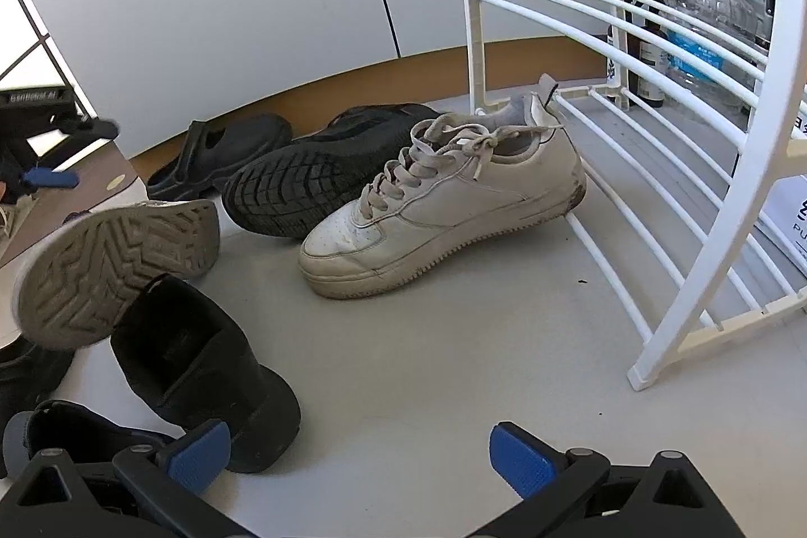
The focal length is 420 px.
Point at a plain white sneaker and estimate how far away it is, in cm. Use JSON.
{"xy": [469, 180], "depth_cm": 30.7}
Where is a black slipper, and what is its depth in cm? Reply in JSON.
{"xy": [210, 157], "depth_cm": 56.1}
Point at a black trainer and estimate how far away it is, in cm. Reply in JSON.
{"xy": [288, 190], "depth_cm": 42.3}
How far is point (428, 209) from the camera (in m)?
0.335
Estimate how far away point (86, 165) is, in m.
1.010
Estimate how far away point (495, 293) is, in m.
0.373
